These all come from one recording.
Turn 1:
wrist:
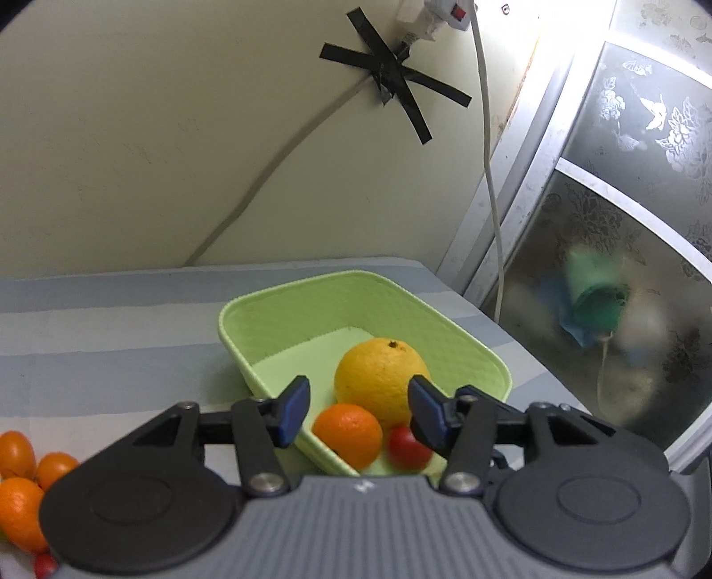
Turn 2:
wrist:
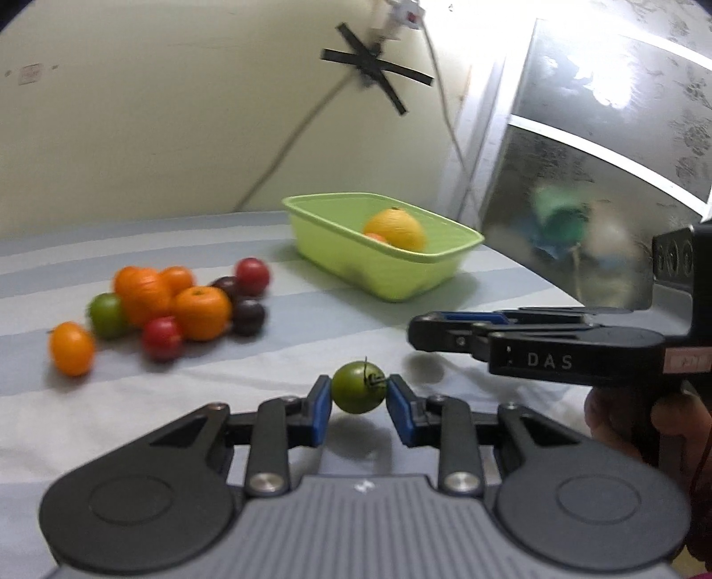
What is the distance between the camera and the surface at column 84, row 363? I'd estimate 131 mm.
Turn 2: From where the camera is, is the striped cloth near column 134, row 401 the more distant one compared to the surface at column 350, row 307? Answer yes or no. no
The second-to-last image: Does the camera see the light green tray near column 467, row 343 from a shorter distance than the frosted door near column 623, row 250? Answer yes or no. yes
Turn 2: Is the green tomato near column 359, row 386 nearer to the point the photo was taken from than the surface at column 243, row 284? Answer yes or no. yes
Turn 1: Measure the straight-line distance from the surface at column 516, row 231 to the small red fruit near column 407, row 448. It comes to 448 mm.
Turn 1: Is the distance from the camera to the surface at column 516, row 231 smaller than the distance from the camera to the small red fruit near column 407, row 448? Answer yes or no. no
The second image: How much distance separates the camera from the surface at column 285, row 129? The camera is 417 mm from the surface at column 285, row 129.
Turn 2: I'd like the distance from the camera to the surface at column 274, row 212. Approximately 460 mm.
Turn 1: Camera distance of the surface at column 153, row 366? About 200 mm.
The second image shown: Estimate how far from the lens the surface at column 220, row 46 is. 291 mm.
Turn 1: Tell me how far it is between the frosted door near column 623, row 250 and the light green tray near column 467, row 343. It comes to 335 mm.
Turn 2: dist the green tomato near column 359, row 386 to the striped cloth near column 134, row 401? approx 119 mm
